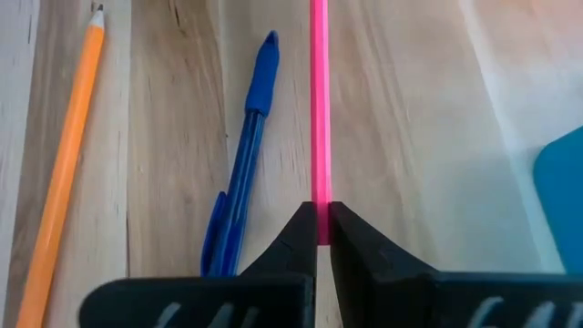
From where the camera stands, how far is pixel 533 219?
0.136 metres

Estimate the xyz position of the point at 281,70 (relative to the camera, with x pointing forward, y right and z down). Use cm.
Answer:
(14.7, -0.8, -4.7)

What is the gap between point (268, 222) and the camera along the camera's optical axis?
0.128 metres

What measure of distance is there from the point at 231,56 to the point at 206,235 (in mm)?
87

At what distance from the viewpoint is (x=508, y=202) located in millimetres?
137

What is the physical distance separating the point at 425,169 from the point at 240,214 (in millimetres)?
88

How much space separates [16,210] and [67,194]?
2.2cm

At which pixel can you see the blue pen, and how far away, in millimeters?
[242,197], 124 millimeters

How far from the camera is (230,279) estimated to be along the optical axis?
0.119 ft

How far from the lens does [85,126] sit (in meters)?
0.132

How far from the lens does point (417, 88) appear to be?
0.149 m

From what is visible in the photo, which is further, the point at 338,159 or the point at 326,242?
the point at 338,159

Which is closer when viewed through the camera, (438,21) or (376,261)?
(376,261)

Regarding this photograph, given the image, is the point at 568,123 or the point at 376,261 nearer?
the point at 376,261

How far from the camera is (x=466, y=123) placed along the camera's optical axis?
146 mm

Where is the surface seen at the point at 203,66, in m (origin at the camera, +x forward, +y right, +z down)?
(0.144, -0.046, -0.048)

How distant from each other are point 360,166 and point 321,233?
54 mm

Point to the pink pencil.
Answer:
(318,108)

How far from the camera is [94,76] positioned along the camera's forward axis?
137 millimetres
